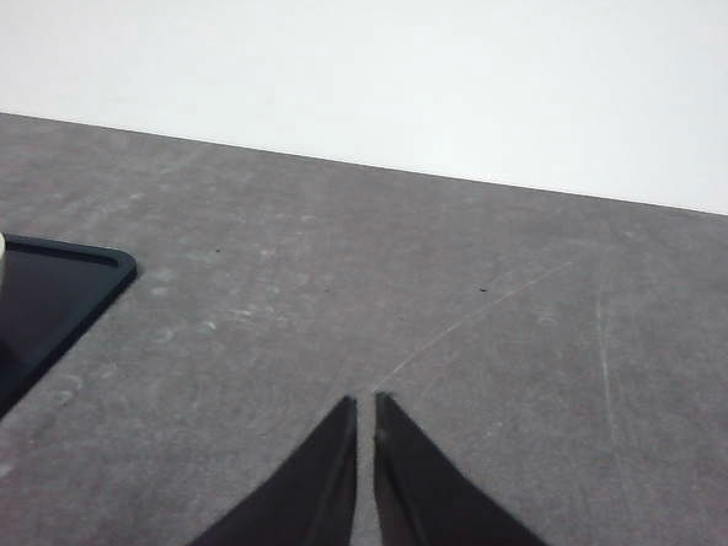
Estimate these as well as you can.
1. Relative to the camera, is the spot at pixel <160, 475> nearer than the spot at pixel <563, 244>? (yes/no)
yes
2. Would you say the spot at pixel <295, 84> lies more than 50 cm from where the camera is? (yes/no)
yes
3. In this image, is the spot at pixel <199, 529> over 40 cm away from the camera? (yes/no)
no
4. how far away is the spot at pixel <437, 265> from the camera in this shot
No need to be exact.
50 cm
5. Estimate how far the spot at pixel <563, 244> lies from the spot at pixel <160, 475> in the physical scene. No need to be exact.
45 cm
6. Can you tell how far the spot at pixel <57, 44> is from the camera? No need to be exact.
69 cm
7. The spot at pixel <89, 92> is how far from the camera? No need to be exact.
72 cm
